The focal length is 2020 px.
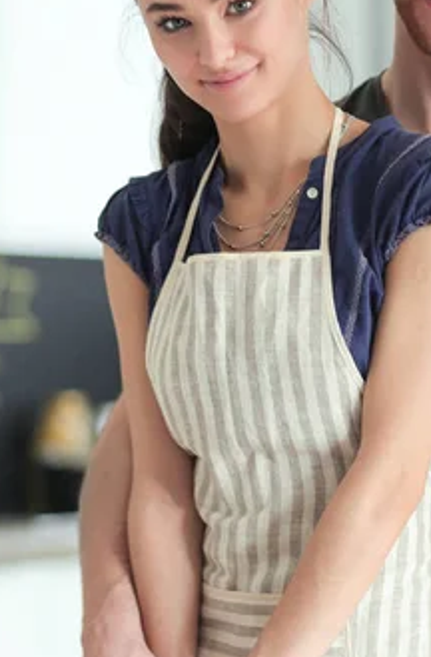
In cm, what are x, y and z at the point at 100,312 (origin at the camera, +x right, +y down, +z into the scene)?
(-27, -4, 467)

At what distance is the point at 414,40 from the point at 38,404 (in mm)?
2769

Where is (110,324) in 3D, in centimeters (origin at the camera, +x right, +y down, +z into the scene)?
(-24, -1, 467)

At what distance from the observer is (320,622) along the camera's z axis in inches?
60.7

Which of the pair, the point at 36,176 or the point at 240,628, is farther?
the point at 36,176

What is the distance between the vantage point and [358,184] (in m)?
1.63

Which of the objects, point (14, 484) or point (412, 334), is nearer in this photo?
point (412, 334)

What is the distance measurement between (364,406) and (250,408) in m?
0.10

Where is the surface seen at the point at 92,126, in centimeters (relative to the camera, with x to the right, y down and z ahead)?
(-26, -43, 429)

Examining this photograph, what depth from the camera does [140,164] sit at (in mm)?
4394

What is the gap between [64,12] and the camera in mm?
4229

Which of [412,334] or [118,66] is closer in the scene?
[412,334]

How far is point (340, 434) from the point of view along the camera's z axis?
63.4 inches

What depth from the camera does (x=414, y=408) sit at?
156 cm

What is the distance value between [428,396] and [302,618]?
195 millimetres

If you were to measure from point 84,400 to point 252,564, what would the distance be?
2876 mm

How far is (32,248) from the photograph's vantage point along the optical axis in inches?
171

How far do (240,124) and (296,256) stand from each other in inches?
5.1

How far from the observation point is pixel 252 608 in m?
1.67

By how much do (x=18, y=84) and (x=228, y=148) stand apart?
2.48 meters

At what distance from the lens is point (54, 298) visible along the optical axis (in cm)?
459
